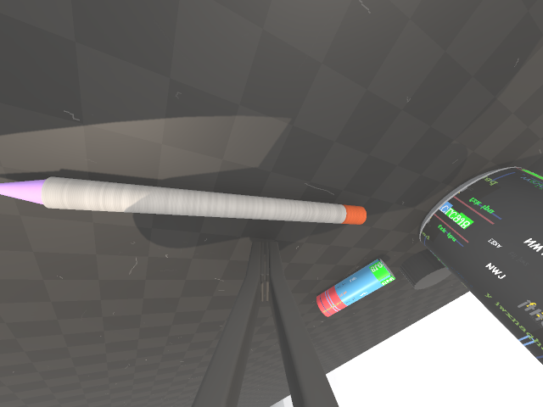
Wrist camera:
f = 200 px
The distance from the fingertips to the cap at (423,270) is 6 in.
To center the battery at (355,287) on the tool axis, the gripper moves 3 in to the right and 2 in down.
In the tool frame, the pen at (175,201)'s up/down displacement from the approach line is 2 in up.
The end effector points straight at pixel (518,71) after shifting 4 in to the right and 3 in up.
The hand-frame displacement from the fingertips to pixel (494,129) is 5 in to the right, 3 in up and 1 in forward.
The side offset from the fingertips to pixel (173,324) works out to 3 in to the left.
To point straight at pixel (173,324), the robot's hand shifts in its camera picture down.
